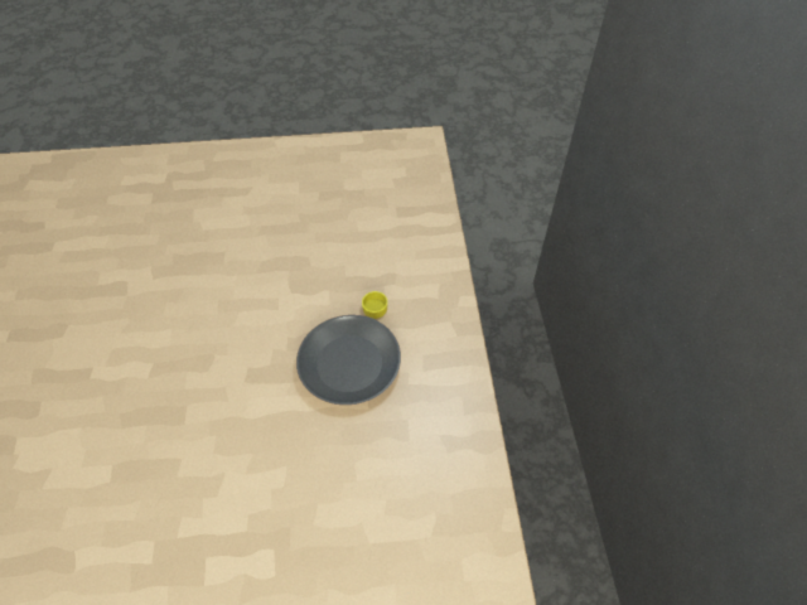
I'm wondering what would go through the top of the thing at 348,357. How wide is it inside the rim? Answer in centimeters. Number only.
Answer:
16.8
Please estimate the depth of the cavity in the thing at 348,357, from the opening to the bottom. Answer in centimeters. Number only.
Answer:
1.8
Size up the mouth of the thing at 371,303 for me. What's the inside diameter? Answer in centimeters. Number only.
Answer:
4.2
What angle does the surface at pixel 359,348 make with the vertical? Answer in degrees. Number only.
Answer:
90
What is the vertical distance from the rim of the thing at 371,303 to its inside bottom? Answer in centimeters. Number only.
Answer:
1.8
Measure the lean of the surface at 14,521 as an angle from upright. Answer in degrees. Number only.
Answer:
90
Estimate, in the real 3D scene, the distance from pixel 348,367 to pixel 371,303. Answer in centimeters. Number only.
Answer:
14.0
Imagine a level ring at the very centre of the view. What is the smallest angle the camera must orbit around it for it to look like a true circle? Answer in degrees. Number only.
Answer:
36
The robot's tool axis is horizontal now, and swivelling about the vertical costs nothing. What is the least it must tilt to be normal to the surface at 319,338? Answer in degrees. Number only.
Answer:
60
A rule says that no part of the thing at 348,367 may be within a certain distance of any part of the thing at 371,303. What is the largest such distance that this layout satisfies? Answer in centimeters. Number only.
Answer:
1.2
